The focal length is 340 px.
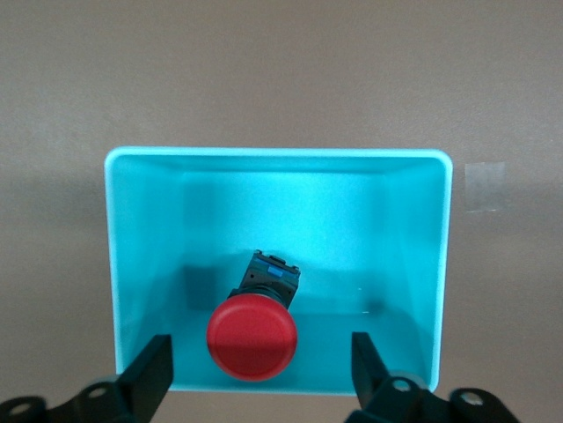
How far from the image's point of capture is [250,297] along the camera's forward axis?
14.0 cm

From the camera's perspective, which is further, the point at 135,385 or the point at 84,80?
the point at 84,80

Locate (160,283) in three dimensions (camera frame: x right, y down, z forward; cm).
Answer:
(-6.7, 3.7, 18.3)

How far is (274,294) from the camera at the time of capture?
6.14 inches

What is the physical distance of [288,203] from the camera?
210 millimetres

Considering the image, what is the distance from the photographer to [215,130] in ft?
0.676

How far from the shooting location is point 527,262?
0.688 feet

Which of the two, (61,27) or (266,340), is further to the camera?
(61,27)

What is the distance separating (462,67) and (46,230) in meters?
0.275

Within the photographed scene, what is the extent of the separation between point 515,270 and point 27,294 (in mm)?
315

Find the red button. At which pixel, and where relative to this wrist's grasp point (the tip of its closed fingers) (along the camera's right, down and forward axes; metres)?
(252,337), offset (-0.003, -0.013, -0.025)

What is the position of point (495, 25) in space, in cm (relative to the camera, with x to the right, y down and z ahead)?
(12.1, -10.8, 19.4)

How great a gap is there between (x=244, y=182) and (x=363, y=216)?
0.075 metres

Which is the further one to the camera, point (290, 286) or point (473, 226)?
point (473, 226)

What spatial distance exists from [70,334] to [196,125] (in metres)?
0.162

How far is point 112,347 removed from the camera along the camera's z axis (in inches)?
8.88

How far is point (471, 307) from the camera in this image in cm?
21.4

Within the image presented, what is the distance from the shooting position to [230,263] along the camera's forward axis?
0.215 m

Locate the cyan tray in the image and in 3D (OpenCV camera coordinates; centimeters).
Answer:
(141, 229), at (-6.8, 0.7, 16.2)
